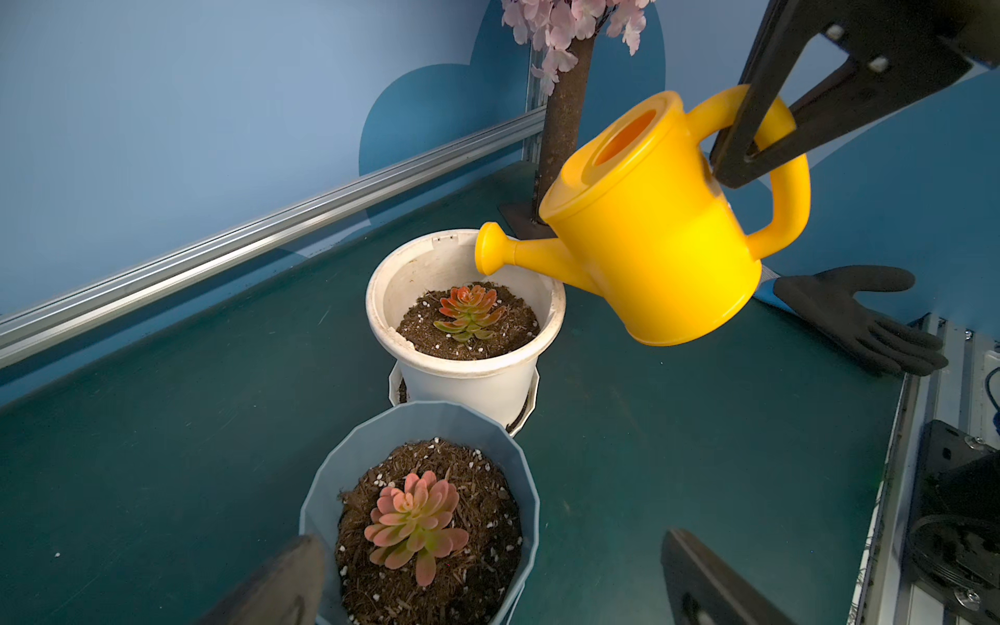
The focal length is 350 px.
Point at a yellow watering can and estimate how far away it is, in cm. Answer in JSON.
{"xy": [660, 233], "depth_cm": 19.5}
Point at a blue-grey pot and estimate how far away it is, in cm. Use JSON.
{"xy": [324, 488], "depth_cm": 21.6}
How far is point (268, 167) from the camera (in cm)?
45.4
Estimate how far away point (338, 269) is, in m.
0.52
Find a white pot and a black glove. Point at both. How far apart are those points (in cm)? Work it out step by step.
White pot: pixel (466, 384), depth ≈ 26.0 cm
Black glove: pixel (861, 313), depth ≈ 45.1 cm
Gap in the image plane ≈ 49.9 cm
Depth gap = 45.1 - 26.0 = 19.1 cm
Total distance = √(gap in the image plane² + depth gap²) = √(49.9² + 19.1²) = 53.4 cm
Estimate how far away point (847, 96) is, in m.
0.14
